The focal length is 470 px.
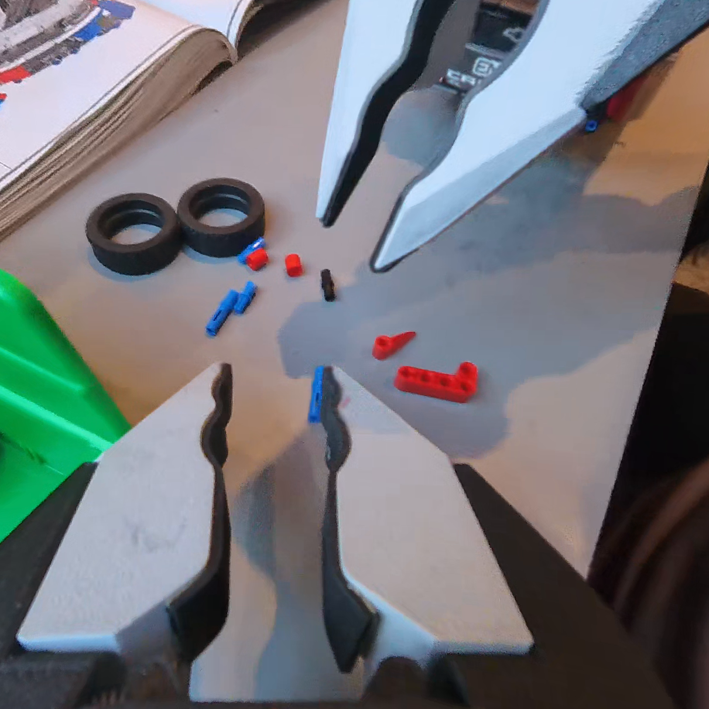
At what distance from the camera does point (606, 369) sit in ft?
0.73

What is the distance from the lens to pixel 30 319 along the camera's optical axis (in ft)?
0.27

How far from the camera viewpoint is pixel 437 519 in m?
0.08

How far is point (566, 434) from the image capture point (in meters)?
0.20

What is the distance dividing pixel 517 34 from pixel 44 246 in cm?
24.8

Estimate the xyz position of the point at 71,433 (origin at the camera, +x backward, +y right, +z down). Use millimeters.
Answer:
(-116, -77, 22)

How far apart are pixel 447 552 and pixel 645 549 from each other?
0.23 m

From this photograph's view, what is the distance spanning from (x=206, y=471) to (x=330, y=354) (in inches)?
4.89

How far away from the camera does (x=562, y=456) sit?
0.19 meters

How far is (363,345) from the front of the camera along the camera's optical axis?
21.2 cm

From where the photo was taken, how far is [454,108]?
327 mm

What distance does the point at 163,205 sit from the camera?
22.6cm

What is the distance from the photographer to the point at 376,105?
0.487ft

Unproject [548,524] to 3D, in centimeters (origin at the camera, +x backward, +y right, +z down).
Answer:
(-17.6, 6.8, 6.3)

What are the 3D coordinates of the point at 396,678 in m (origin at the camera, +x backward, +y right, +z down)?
(-0.055, 0.005, 0.041)
